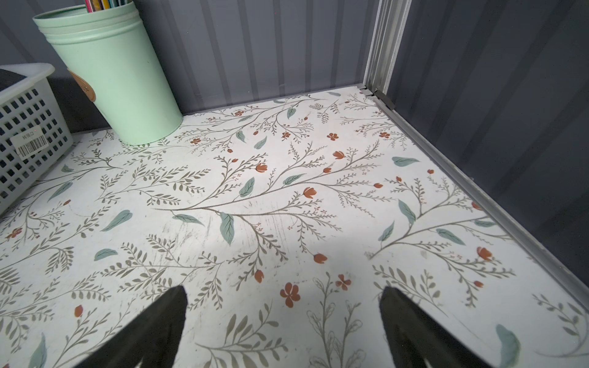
Could you tell me the side and height adjustment to line the gripper up with the white perforated plastic basket at (x=44, y=116)? -> 34.1 centimeters to the left / 3.5 centimeters up
how to center the jaws on the green pencil cup at (x=101, y=42)? left or right, up or down, how much -> 22.5 centimeters to the left / 11.7 centimeters up
If I'm looking through this camera, how far away is the white perforated plastic basket at (x=44, y=116)? -> 28.5 centimeters
